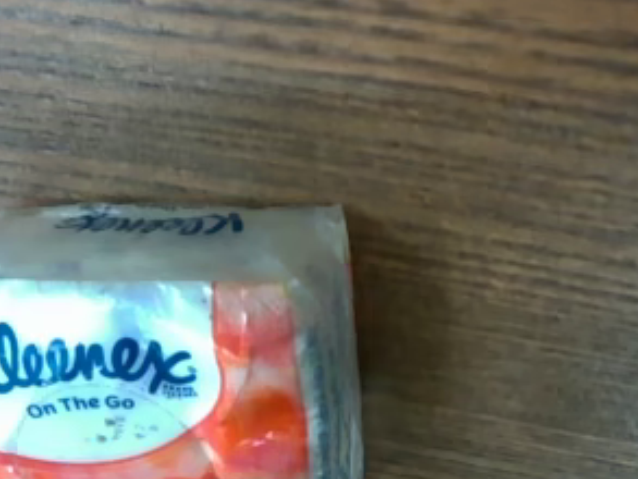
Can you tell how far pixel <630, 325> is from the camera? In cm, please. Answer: 9.5 centimeters.
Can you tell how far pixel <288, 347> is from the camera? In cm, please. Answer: 8.0 centimeters.
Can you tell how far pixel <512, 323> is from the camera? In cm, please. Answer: 9.9 centimeters.
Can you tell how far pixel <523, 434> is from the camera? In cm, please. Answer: 10.6 centimeters.
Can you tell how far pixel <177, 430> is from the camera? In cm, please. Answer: 8.5 centimeters.
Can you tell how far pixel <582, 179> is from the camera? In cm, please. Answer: 8.8 centimeters.
